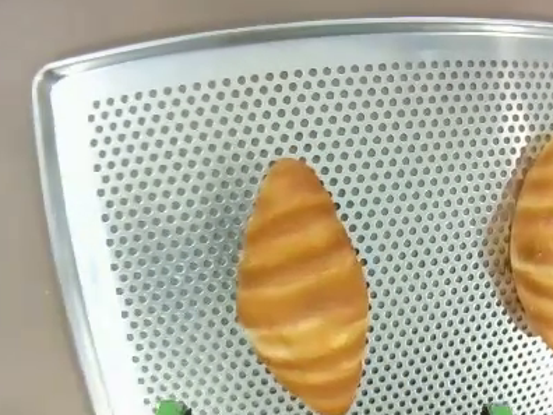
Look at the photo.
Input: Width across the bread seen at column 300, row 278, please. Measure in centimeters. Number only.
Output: 6
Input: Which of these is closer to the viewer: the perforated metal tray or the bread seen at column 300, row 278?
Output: bread
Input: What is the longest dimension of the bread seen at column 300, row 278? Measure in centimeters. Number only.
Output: 13
